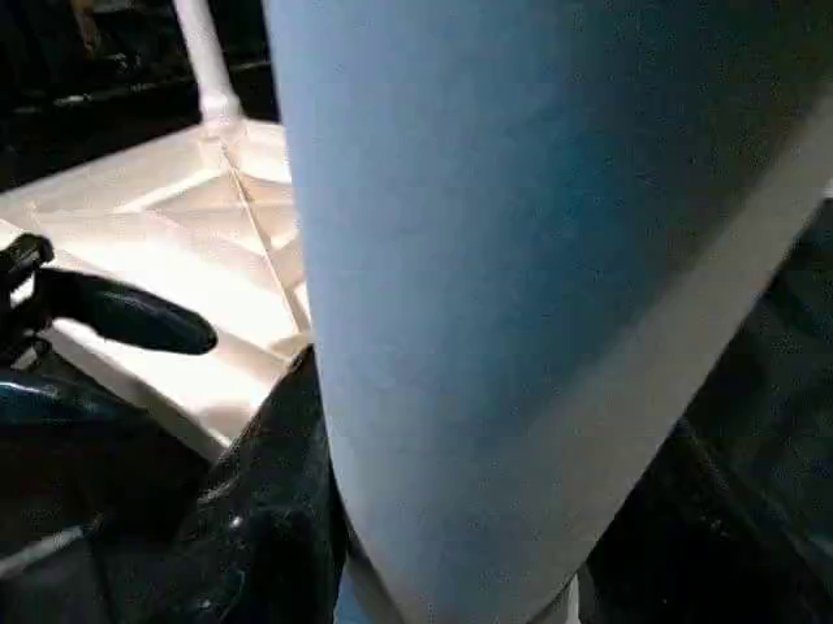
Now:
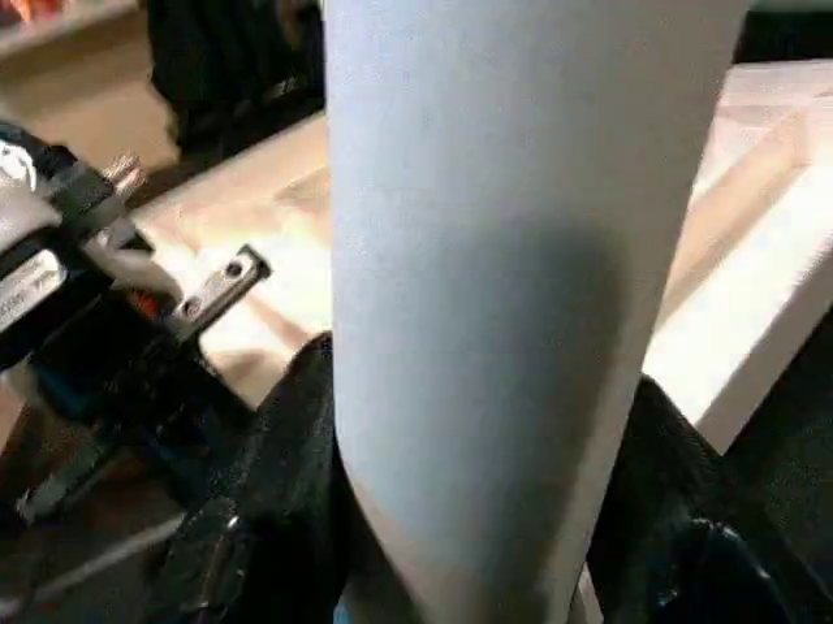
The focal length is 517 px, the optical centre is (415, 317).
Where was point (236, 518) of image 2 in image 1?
on the gripper
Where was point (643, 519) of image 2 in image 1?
on the gripper
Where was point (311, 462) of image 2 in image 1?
on the gripper
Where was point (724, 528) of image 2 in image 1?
on the gripper
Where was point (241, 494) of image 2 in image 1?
on the gripper
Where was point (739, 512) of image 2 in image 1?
on the gripper
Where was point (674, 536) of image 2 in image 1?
on the gripper
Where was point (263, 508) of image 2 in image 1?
on the gripper
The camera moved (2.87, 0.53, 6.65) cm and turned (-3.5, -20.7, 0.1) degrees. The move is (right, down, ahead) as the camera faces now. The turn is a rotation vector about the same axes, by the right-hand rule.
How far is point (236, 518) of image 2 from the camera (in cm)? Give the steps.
In image 1: it moves with the camera, so can't triangulate
Depth ~ 5.8 cm
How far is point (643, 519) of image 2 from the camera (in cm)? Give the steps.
In image 1: it moves with the camera, so can't triangulate
Depth ~ 6.8 cm
